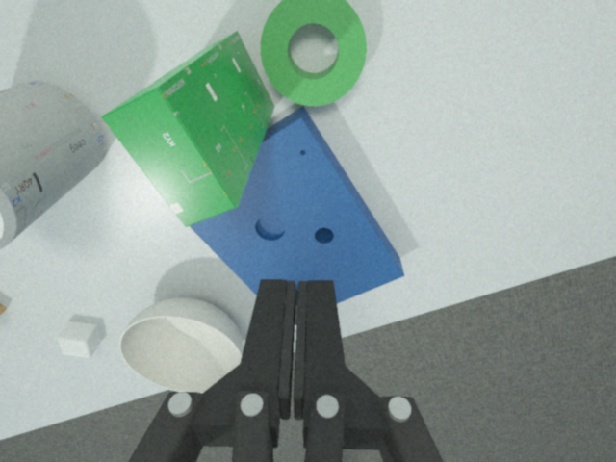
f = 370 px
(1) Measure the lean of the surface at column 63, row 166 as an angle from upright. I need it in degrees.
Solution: ~0 degrees
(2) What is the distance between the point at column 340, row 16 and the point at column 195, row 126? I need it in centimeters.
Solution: ~13.0 cm
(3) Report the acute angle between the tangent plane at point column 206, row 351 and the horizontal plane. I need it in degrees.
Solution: ~43 degrees
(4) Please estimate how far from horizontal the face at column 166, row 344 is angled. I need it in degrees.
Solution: ~46 degrees
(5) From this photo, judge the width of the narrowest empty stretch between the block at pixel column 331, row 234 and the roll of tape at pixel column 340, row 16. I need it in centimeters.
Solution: ~0.6 cm
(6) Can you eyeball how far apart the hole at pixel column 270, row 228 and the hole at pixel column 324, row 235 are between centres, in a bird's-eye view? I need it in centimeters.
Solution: ~4.4 cm
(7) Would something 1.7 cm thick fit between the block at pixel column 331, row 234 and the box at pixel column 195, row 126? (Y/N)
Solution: N
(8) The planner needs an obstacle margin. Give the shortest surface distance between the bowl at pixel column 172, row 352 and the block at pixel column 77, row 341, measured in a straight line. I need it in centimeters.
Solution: ~5.9 cm
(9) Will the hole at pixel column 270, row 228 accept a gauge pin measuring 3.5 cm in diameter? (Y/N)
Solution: N
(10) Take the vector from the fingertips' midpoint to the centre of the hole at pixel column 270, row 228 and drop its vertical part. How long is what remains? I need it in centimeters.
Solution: ~9.9 cm
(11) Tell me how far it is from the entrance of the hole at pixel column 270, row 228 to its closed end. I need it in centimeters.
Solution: ~0.6 cm
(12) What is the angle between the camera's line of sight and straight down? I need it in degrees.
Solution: ~35 degrees
